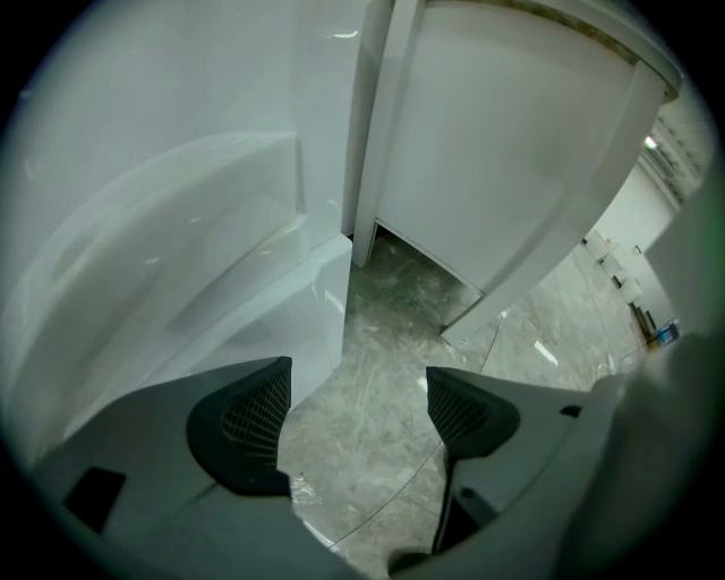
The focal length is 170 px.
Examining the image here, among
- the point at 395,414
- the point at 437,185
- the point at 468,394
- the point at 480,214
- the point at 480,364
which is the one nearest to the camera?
the point at 468,394

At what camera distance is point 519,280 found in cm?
26.7

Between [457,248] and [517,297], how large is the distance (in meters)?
0.17

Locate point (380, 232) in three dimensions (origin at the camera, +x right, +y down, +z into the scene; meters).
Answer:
(0.074, -0.237, 0.735)

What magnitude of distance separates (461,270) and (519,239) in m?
0.15

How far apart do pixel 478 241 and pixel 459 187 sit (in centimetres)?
11.9

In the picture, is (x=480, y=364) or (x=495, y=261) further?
(x=480, y=364)

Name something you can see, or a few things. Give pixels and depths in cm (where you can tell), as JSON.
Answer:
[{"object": "polished grey marble floor", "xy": [385, 453]}, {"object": "smooth white cabinet door", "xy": [225, 283]}, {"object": "tall white partition panel", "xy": [499, 148], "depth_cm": 19.3}]

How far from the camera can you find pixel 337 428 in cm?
32.8

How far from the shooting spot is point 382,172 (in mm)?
375

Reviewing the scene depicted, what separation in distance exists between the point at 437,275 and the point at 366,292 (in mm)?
316

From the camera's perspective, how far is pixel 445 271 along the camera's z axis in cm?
68.7

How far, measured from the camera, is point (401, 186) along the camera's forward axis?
37.5 cm

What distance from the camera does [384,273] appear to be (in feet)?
2.06

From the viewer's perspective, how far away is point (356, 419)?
0.35 m

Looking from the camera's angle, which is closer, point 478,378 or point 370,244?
point 478,378

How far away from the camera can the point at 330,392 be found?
0.38 metres

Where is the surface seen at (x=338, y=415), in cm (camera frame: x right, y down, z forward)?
(-6.0, 30.5, 34.7)
